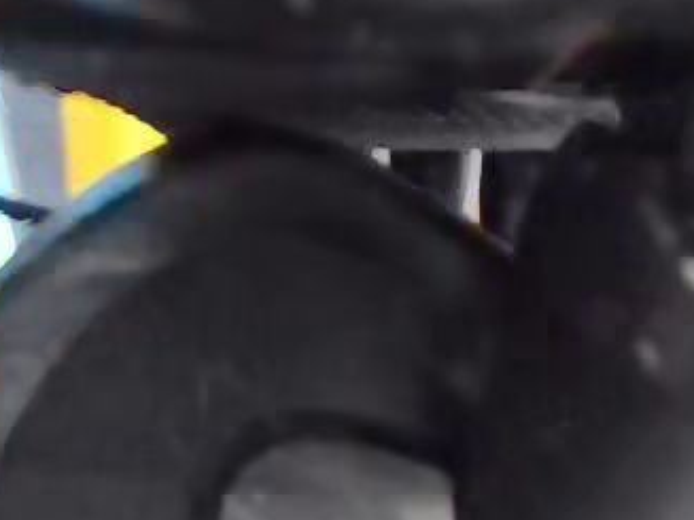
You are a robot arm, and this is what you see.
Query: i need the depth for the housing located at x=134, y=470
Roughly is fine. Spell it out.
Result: nine centimetres
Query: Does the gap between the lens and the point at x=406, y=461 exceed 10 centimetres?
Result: nope
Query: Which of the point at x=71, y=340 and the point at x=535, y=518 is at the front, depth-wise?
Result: the point at x=535, y=518
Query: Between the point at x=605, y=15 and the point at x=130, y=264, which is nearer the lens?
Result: the point at x=605, y=15
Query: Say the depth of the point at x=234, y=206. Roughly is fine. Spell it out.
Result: eight centimetres
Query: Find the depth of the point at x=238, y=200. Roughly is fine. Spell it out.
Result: eight centimetres
